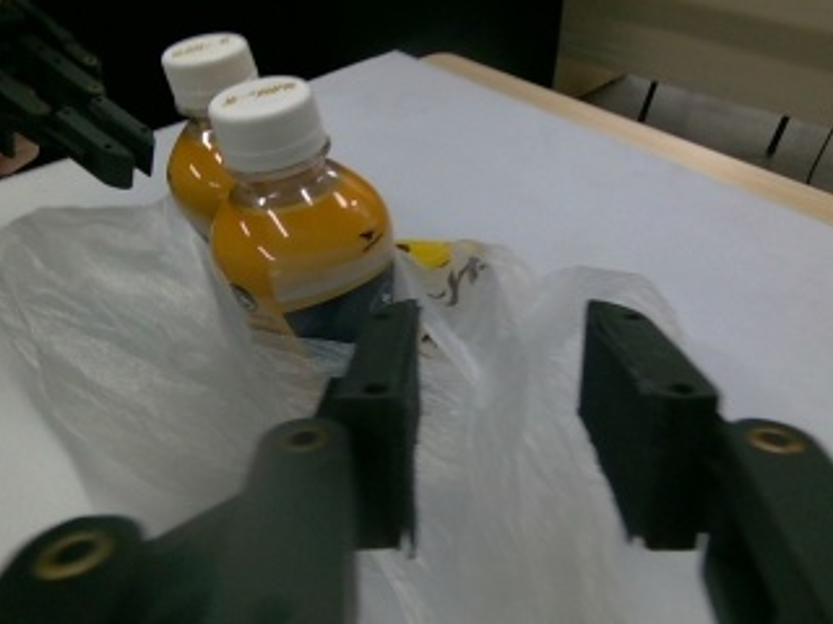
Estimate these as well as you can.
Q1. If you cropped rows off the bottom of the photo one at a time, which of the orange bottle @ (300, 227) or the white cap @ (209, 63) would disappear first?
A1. the orange bottle

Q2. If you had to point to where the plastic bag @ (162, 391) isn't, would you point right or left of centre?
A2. right

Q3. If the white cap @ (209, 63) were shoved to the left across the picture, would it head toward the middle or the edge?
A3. the edge

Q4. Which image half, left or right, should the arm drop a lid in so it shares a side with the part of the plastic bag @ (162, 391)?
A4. left

